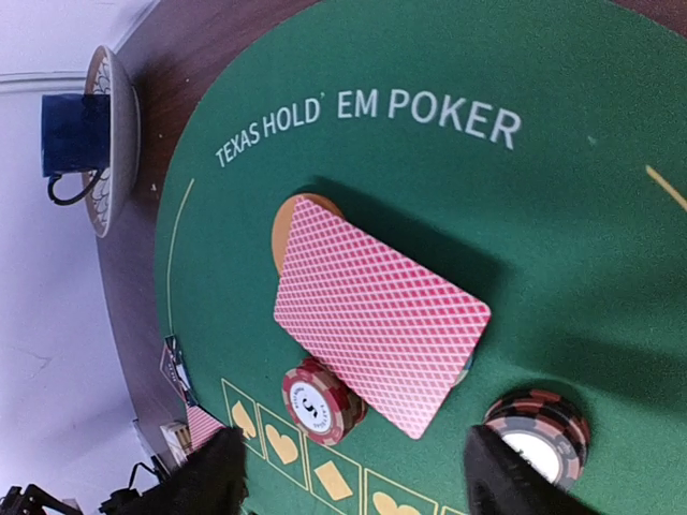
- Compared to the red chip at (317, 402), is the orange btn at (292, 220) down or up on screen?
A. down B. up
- B
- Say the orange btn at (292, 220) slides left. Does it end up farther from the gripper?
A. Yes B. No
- A
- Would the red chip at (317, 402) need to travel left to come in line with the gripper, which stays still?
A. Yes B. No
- B
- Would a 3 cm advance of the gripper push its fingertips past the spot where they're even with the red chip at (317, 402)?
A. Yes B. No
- B
